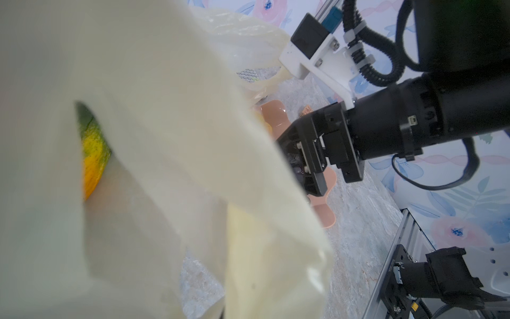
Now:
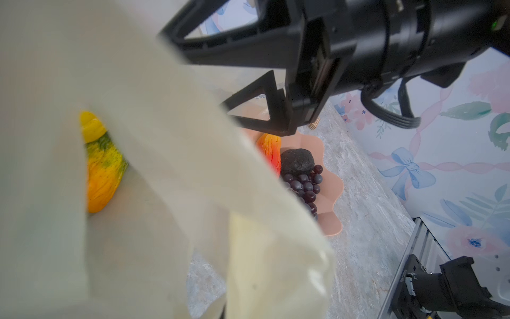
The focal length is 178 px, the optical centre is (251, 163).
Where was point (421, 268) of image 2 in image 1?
[407, 258]
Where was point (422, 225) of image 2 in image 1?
[409, 216]
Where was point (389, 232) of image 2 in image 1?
[379, 223]
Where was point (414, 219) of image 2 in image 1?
[402, 210]
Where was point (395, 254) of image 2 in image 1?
[384, 244]
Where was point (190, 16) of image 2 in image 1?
moved
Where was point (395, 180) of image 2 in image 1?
[385, 173]
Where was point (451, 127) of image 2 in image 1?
hidden
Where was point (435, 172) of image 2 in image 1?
[423, 165]
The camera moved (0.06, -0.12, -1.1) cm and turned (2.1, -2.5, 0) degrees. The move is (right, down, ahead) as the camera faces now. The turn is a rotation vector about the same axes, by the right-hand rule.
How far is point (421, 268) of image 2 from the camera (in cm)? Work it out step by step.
Match in image 1: (407, 258)
Lens distortion: small, but non-square pixels can throw off triangulation
Estimated depth: about 45.7 cm
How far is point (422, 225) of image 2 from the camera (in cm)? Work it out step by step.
Match in image 1: (409, 216)
Lens distortion: small
With the camera's turn undone = (409, 216) rotated by (-2.1, 2.5, 0) degrees = (426, 226)
Parallax in x = 426 - 422 = 4 px, too small to triangulate
Estimated depth: about 60.3 cm
